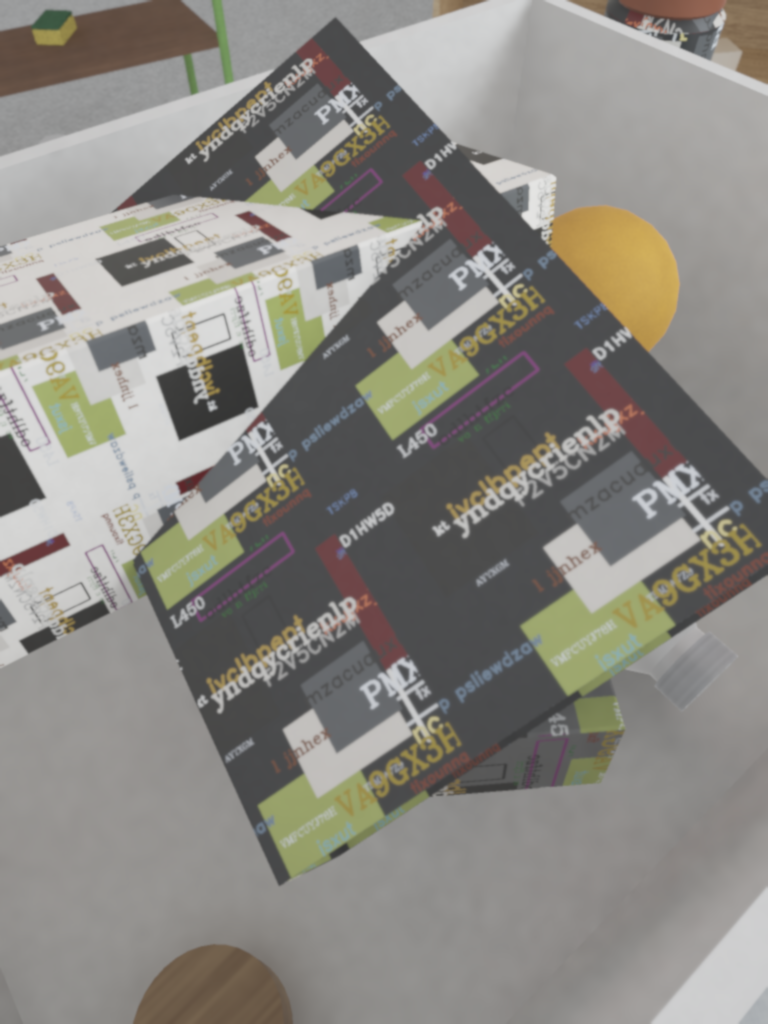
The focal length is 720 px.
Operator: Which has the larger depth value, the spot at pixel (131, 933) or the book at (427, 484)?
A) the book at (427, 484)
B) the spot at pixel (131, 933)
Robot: B) the spot at pixel (131, 933)
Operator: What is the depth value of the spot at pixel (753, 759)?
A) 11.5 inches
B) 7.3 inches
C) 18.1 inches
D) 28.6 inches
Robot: A) 11.5 inches
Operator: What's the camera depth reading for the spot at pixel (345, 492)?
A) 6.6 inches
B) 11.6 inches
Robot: A) 6.6 inches
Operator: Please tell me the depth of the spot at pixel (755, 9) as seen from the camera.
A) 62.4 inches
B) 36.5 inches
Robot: A) 62.4 inches
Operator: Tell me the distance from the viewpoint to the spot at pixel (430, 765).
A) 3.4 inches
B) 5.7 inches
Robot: B) 5.7 inches
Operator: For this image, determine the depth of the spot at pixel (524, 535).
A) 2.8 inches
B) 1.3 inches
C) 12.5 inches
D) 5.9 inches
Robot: D) 5.9 inches
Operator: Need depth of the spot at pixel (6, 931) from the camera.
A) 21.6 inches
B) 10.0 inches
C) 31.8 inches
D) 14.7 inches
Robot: B) 10.0 inches
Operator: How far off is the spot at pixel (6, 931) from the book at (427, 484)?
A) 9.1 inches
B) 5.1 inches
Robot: A) 9.1 inches
